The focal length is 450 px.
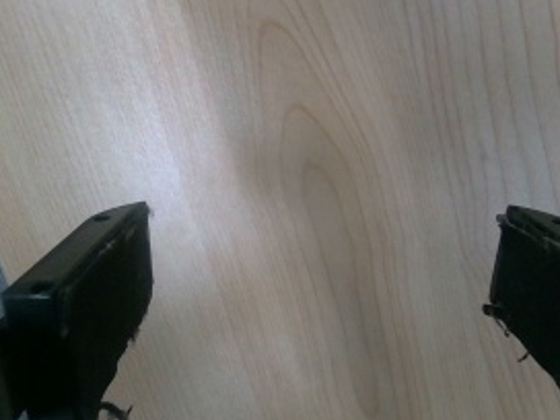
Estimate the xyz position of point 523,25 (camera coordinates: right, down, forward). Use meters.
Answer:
(0.083, -0.063, 0.152)

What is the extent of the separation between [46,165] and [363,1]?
12.8cm

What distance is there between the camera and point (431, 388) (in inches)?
7.06

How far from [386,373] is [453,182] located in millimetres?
80

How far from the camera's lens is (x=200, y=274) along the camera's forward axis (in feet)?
0.564

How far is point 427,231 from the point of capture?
167 millimetres

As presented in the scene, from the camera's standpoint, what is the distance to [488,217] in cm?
16.5

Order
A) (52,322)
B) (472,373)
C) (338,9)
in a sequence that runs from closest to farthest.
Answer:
(52,322) → (338,9) → (472,373)

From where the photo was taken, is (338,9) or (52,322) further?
(338,9)

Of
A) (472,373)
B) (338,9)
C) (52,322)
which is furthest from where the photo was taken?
(472,373)

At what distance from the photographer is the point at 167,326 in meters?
0.176

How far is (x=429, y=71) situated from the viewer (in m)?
0.156

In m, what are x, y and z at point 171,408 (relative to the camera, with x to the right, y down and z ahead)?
(-0.044, 0.082, 0.183)

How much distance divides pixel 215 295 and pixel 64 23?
112mm

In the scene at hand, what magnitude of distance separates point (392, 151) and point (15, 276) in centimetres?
15.1

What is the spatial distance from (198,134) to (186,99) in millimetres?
13

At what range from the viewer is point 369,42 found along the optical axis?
6.08 inches

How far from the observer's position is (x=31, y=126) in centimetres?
16.2

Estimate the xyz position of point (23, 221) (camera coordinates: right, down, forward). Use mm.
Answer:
(-98, 4, 169)

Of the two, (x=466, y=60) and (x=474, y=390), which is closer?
(x=466, y=60)

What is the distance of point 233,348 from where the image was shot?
0.177m

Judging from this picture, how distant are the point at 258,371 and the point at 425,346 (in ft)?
0.219

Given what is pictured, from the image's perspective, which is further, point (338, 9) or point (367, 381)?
point (367, 381)
